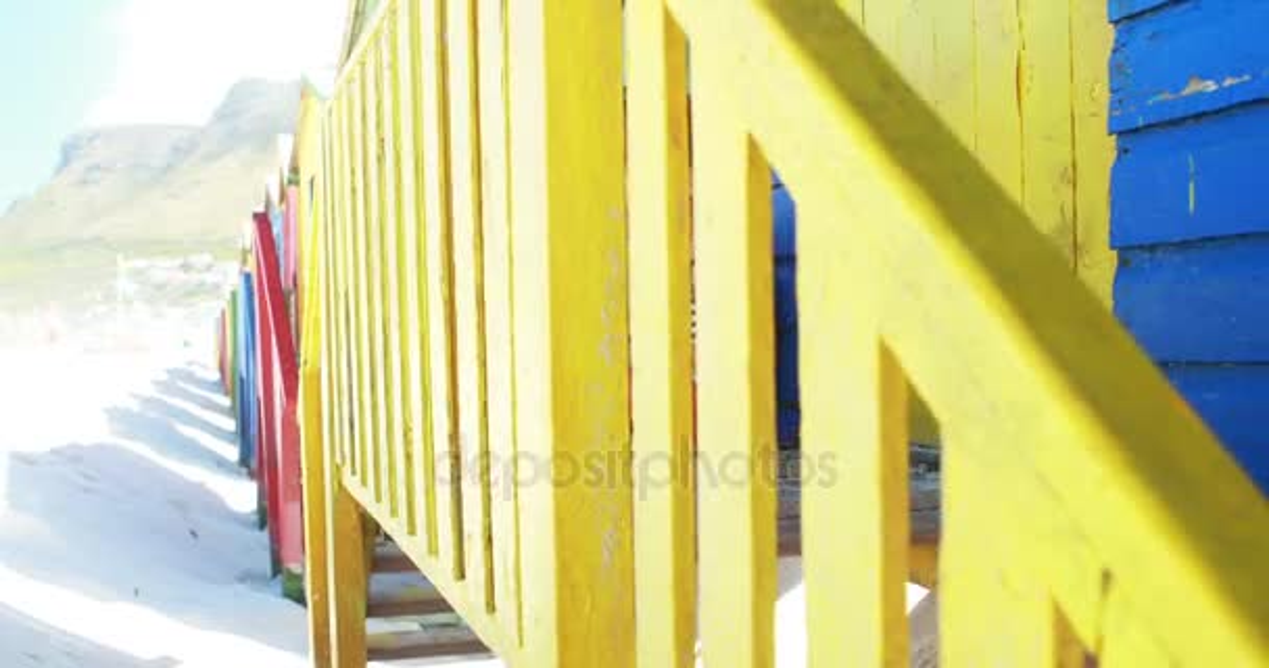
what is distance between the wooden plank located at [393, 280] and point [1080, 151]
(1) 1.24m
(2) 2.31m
1
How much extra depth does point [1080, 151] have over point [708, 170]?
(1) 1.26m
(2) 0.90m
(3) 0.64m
1
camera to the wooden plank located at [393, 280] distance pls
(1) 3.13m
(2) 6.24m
1
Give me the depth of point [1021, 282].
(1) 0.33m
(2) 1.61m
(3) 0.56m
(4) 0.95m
2
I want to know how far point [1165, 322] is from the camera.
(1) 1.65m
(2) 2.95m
2
